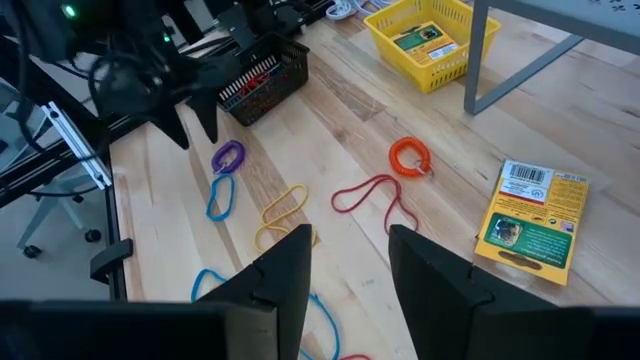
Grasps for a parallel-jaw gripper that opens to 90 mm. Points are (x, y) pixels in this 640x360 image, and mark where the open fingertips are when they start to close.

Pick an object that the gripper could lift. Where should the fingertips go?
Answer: [[479, 204], [588, 236]]

